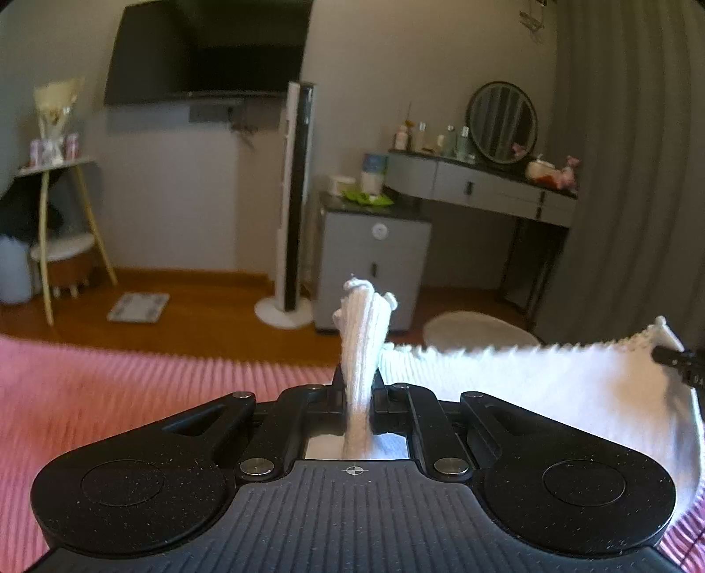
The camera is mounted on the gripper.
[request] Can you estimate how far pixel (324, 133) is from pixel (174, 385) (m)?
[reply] Straight line: 1.34 meters.
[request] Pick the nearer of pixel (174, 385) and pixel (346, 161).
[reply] Pixel (174, 385), by the look of it.
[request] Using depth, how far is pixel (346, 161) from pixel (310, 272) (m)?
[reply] That's roughly 0.53 meters.
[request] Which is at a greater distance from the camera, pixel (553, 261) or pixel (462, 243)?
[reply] pixel (462, 243)
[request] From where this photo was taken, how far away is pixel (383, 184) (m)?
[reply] Somewhere near 1.42 meters.
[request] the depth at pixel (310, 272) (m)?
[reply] About 1.46 meters from the camera.
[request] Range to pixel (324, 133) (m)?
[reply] About 1.36 meters.
